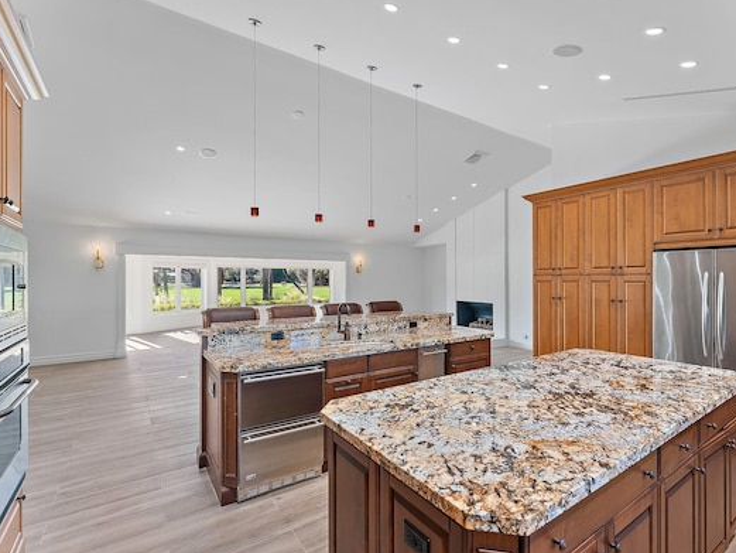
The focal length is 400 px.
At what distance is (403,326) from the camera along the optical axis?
395 centimetres

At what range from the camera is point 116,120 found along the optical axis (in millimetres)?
4666

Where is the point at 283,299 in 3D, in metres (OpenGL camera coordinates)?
(-2.37, -0.64, -11.46)

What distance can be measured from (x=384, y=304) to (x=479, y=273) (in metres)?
4.06

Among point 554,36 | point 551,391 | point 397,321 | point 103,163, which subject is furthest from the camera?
point 103,163

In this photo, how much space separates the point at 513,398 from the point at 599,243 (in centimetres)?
289

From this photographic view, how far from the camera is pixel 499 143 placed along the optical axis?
5980 mm

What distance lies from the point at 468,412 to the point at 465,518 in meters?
0.64

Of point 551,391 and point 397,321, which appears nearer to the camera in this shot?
point 551,391

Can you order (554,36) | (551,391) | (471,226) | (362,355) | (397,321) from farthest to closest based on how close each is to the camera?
(471,226) → (397,321) → (362,355) → (554,36) → (551,391)

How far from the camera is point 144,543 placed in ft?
7.41

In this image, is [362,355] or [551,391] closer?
[551,391]

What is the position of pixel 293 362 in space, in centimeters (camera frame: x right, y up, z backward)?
(-50, -58, -273)

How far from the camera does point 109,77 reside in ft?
13.3

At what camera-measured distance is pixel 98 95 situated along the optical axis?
14.0ft

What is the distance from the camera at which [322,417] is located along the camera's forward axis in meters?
1.56

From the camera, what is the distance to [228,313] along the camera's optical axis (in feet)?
13.1

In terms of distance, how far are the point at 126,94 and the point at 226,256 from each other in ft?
14.6

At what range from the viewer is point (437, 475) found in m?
1.04

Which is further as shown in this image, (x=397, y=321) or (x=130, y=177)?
(x=130, y=177)

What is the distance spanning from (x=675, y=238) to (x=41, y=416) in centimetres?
629

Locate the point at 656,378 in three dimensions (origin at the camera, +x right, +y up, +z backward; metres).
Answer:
(1.44, -0.51, -1.94)

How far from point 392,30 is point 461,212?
249 inches
